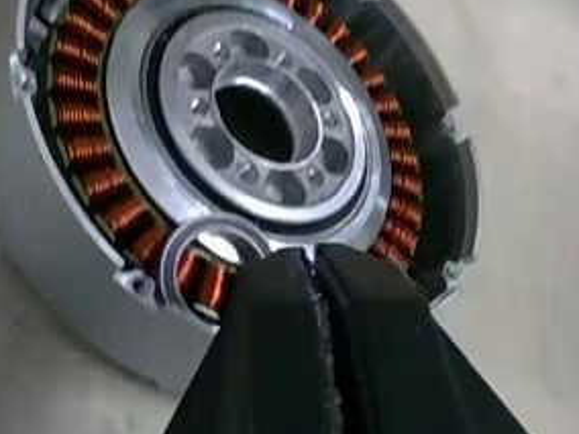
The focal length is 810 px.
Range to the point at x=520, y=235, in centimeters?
The depth is 21 centimeters.
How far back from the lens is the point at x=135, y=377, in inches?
The camera is 5 inches from the point at x=135, y=377.
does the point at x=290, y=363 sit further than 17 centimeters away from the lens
No
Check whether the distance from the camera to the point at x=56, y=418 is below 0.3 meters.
Yes
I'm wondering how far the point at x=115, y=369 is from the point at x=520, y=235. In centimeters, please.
They're about 12 centimeters apart.
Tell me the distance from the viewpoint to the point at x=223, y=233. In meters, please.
I'd say 0.12 meters.
